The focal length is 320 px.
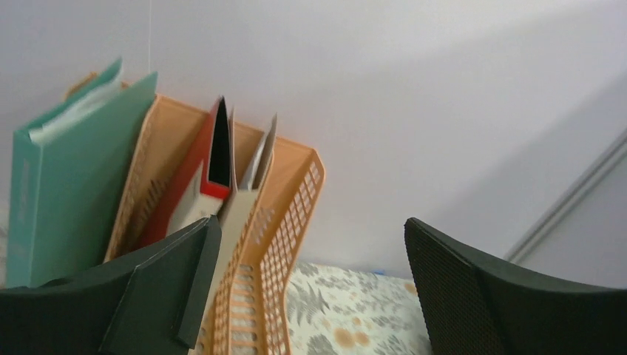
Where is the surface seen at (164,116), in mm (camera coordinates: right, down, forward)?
(-210, -90, 440)

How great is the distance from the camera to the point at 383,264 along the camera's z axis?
784mm

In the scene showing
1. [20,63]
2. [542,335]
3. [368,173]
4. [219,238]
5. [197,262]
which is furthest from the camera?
[368,173]

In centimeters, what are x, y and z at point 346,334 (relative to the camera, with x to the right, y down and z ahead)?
(5.8, 28.4, 58.5)

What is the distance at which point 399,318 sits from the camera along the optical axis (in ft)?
2.25

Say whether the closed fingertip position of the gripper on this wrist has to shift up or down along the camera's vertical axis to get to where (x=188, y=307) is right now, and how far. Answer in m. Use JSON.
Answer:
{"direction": "down", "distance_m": 0.026}

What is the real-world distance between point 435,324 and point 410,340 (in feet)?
2.03

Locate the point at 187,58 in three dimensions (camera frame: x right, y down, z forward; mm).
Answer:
(-173, -166, 428)

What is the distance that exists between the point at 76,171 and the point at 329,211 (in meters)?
0.45

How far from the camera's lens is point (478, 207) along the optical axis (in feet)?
2.45

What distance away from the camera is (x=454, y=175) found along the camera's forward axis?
2.202 ft

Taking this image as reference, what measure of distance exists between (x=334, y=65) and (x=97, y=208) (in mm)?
362

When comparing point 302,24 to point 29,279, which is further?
point 302,24

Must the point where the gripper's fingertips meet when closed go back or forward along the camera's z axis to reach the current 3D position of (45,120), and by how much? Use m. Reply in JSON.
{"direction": "forward", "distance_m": 0.076}

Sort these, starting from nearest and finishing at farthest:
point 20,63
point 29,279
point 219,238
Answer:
point 219,238
point 29,279
point 20,63

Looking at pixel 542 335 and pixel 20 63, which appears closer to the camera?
pixel 542 335

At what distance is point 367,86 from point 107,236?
0.43m

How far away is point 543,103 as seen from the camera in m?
0.62

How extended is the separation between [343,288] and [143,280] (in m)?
0.65

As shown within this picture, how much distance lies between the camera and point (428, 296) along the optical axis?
0.12m

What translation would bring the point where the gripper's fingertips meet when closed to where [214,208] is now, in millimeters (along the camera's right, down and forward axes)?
(-81, 4, 113)

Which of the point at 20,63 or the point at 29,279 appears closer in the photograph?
the point at 29,279

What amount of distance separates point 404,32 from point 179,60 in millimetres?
328

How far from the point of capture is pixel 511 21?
1.671ft

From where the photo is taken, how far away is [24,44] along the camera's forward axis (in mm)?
380

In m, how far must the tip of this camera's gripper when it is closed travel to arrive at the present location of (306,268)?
0.57

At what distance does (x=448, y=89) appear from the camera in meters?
0.55
